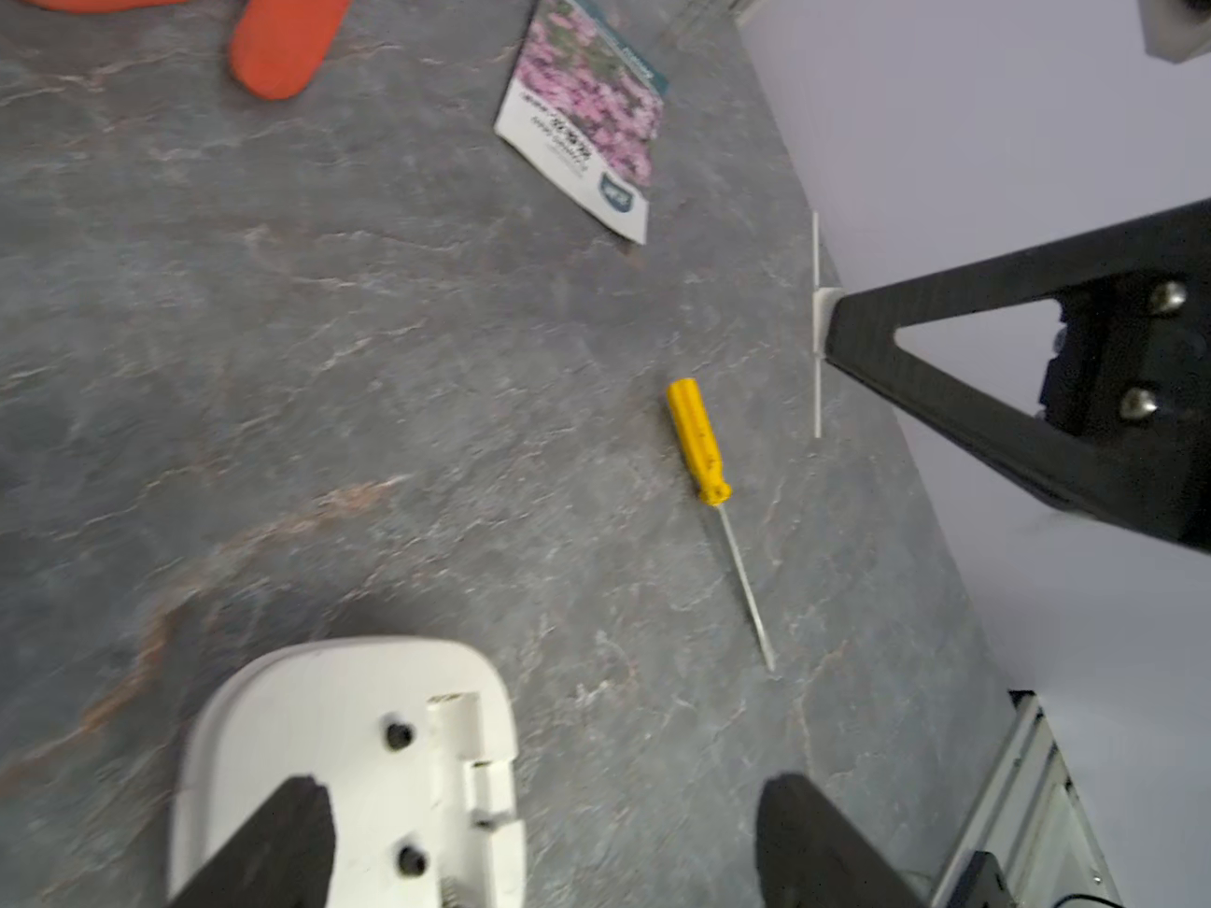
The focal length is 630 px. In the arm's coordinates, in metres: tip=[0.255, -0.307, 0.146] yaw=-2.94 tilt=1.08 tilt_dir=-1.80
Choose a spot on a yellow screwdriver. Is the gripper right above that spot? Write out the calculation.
Yellow screwdriver: pixel (697, 443)
Going straight down, the gripper lands at: (270, 798)
Error right in the picture ≈ 0.195 m
Error up in the picture ≈ 0.160 m
Picture right, in the arm's axes = (cos(yaw), sin(yaw)) = (cos(-2.94), sin(-2.94)) = (-0.980, -0.200)
Picture up, in the arm's axes = (-sin(yaw), cos(yaw)) = (0.200, -0.980)
Move = error right × picture right + error up × picture up = 0.195 × (-0.980, -0.200) + 0.160 × (0.200, -0.980) = (-0.159, -0.196) m
Target = tip + move = (0.255, -0.307) + (-0.159, -0.196) = (0.096, -0.503) m
Distance to move = √((-0.159)² + (-0.196)²) = 0.252 m
Lined up (within 0.02 m)? 0.252 ≥ 0.02, so no
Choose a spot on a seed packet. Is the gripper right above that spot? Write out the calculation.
Seed packet: pixel (580, 113)
Going straight down, the gripper lands at: (270, 798)
Error right in the picture ≈ 0.116 m
Error up in the picture ≈ 0.349 m
Picture right, in the arm's axes = (cos(yaw), sin(yaw)) = (cos(-2.94), sin(-2.94)) = (-0.980, -0.200)
Picture up, in the arm's axes = (-sin(yaw), cos(yaw)) = (0.200, -0.980)
Move = error right × picture right + error up × picture up = 0.116 × (-0.980, -0.200) + 0.349 × (0.200, -0.980) = (-0.044, -0.365) m
Target = tip + move = (0.255, -0.307) + (-0.044, -0.365) = (0.211, -0.672) m
Distance to move = √((-0.044)² + (-0.365)²) = 0.368 m
Lined up (within 0.02 m)? 0.368 ≥ 0.02, so no
